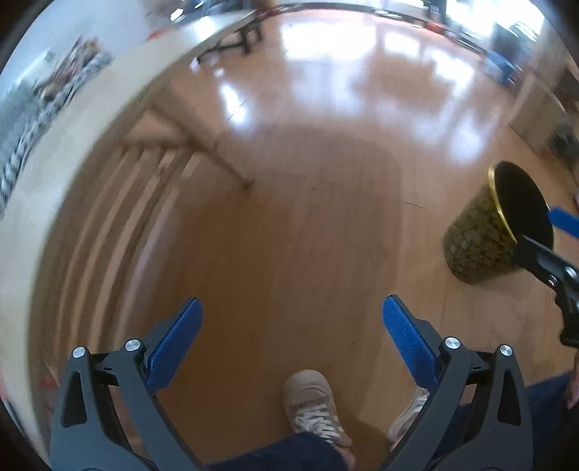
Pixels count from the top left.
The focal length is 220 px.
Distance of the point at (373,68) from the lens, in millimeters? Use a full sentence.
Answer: The range from the camera to the point at (373,68) is 861 millimeters.
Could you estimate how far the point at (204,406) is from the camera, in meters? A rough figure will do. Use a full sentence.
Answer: The camera sees the point at (204,406) at a depth of 0.39 meters.
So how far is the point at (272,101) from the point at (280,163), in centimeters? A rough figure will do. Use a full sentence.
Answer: A straight line from the point at (272,101) to the point at (280,163) would be 35 centimeters long.
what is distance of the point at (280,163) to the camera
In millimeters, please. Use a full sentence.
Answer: The distance from the camera to the point at (280,163) is 637 millimeters.
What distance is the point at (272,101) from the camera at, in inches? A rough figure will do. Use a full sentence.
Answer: In this image, the depth of the point at (272,101) is roughly 31 inches.
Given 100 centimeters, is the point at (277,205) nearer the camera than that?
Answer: yes
